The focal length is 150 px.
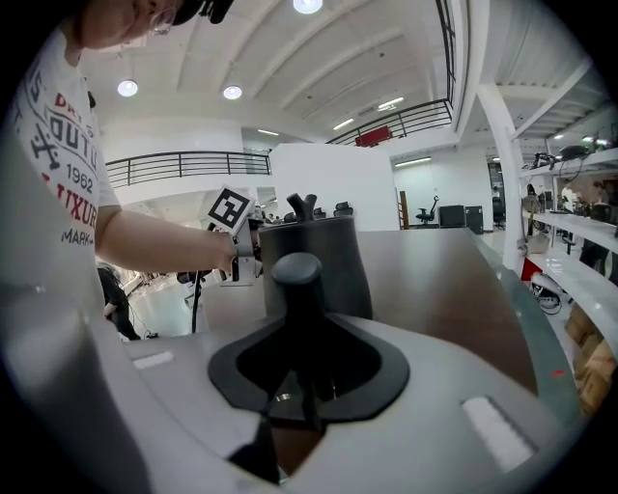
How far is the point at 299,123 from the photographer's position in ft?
16.54

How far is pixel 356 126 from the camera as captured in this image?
540.2 centimetres

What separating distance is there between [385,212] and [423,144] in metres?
2.14

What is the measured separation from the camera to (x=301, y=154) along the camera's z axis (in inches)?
132.59

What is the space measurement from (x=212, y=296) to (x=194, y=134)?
4.92m

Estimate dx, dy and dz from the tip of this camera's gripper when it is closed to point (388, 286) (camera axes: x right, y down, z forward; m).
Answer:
(0.172, 0.035, 0.178)

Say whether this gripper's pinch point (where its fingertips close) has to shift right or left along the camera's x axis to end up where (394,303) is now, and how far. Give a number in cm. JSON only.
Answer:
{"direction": "right", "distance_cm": 15.1}

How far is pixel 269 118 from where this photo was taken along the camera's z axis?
418.5 centimetres

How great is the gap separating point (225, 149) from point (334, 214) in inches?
146.13

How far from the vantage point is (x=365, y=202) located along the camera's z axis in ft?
8.72

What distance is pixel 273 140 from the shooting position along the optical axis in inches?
190.17

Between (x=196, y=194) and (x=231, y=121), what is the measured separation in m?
2.58

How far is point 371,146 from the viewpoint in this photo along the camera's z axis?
344.4 centimetres

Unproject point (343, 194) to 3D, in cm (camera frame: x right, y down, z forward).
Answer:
(66.6, -105.5, 290.6)

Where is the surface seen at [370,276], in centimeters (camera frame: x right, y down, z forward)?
(14.8, 7.9, 34.7)

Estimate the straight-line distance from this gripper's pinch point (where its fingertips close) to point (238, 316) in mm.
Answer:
218

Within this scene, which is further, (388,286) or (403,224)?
(403,224)

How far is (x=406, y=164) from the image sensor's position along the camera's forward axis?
3517mm

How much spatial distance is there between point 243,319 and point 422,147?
429.9 centimetres

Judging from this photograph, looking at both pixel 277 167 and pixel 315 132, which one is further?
pixel 315 132

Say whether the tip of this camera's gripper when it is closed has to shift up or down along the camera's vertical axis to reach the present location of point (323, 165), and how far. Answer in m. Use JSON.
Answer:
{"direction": "up", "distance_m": 1.858}

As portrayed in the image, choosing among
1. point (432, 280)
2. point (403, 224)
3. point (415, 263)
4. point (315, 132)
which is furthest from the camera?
point (315, 132)

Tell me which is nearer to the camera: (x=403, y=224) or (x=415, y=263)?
(x=415, y=263)

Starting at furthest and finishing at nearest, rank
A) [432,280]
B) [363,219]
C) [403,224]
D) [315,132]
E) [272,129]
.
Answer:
[315,132] → [272,129] → [403,224] → [363,219] → [432,280]

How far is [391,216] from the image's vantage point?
244.9 cm

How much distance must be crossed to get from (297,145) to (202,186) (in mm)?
2682

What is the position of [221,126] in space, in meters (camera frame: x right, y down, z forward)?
(-2.659, -3.515, 3.219)
